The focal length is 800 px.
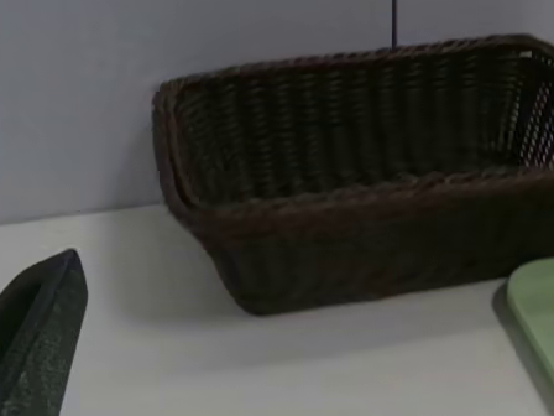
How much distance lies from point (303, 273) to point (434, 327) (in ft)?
0.29

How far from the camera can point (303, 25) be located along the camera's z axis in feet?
1.93

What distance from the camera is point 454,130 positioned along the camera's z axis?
2.039 feet

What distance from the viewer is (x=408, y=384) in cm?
44.9

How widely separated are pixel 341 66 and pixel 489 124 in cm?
12.8

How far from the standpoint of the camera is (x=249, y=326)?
50.3cm

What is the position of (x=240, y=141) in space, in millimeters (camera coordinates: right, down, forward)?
(-26, -48, 600)

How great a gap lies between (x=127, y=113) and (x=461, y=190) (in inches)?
10.93

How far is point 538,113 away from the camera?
0.59 meters

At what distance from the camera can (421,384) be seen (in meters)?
0.45

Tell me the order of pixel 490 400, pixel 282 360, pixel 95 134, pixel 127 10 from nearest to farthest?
pixel 490 400 → pixel 282 360 → pixel 127 10 → pixel 95 134

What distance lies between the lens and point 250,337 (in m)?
0.50

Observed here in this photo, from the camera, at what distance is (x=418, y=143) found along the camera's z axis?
621 millimetres

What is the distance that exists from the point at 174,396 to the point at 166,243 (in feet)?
0.51

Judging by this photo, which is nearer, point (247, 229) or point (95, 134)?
point (247, 229)

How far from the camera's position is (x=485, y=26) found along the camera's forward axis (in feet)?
1.98

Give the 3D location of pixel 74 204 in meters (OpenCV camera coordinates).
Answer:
(-0.158, -0.001, 0.638)

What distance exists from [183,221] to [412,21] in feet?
0.85

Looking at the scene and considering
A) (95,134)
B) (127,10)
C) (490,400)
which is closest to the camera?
(490,400)

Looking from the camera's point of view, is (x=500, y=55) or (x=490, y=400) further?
(x=500, y=55)

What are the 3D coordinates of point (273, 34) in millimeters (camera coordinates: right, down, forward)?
(-1, -123, 588)

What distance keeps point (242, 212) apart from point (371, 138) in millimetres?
207
